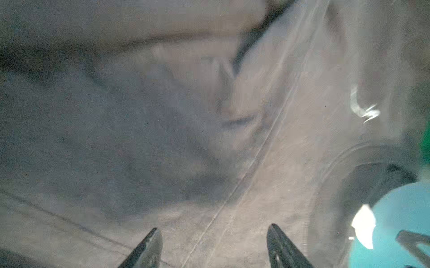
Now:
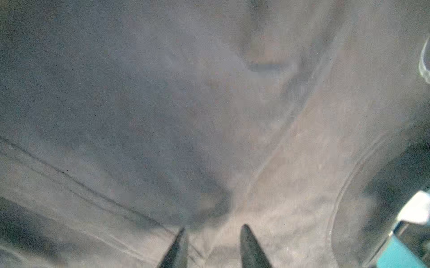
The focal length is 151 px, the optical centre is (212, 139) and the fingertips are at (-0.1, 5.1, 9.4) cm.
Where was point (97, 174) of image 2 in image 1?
[99, 217]
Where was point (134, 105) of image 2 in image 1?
[134, 159]
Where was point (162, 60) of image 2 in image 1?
[156, 125]
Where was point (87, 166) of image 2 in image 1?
[91, 212]
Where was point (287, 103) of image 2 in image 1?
[255, 146]
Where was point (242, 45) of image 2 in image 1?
[217, 109]
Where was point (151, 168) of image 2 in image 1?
[148, 209]
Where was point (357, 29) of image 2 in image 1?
[302, 87]
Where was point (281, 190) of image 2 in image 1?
[260, 213]
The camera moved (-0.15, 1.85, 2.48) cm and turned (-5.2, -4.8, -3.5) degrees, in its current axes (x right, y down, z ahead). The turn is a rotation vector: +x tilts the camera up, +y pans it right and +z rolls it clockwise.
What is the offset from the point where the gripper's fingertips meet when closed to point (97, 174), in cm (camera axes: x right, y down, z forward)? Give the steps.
Match in image 1: (99, 217)
Lens distortion: small
With the camera's turn undone = (99, 217) rotated by (5.2, 4.8, 3.5) degrees = (118, 191)
Shift in x = 118 − 97 = 21 px
Pixels from centre = 118 − 212 = -94 px
Depth = (focal length × move right − pixels from centre × move ahead) ÷ shift = (151 × (-0.15) − (-94) × 2.48) ÷ 21 = (-22.65 − (-233.12)) ÷ 21 = 210.47 ÷ 21 = 10.0 cm
Right of the camera = (x − centre x) × depth ÷ focal length = (97 − 212) × 10.0 ÷ 151 = -7.6 cm
Down from the camera = (y − centre y) × depth ÷ focal length = (174 − 139) × 10.0 ÷ 151 = 2.3 cm
Offset = (right, down, depth) − fingertips = (-7.6, 2.3, 10.0) − (-0.1, 5.1, 9.4) = (-7.5, -2.8, 0.6) cm
Between the fingers? no
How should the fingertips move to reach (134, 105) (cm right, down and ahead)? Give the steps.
Match in image 1: (134, 159)
Lens distortion: small, but non-square pixels can throw off triangulation
Estimated depth ≈ 9.3 cm
Right of the camera = (x − centre x) × depth ÷ focal length = (134 − 212) × 9.3 ÷ 151 = -4.8 cm
Down from the camera = (y − centre y) × depth ÷ focal length = (105 − 139) × 9.3 ÷ 151 = -2.1 cm
Offset = (right, down, depth) − fingertips = (-4.8, -2.1, 9.3) − (-0.1, 5.1, 9.4) = (-4.7, -7.2, -0.1) cm
Between the fingers? no
